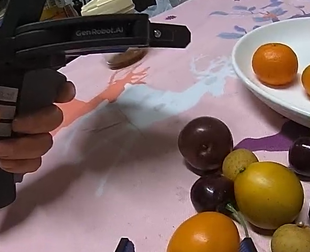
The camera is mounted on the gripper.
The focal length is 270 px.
Farther one, the white oval plate at (296, 31) or the dark plum at (205, 143)?
Ranking the white oval plate at (296, 31) and the dark plum at (205, 143) by depth, the farther comes out as the white oval plate.
Could you work out the distance between the yellow fruit at (268, 194) and point (220, 208)? (Unit: centimetres)
The yellow fruit at (268, 194) and point (220, 208) are 3.0 cm apart.
Please tell me whether point (285, 138) or the yellow fruit at (268, 194) is farther from the camera.
Ranking point (285, 138) and the yellow fruit at (268, 194) by depth, the farther comes out as point (285, 138).
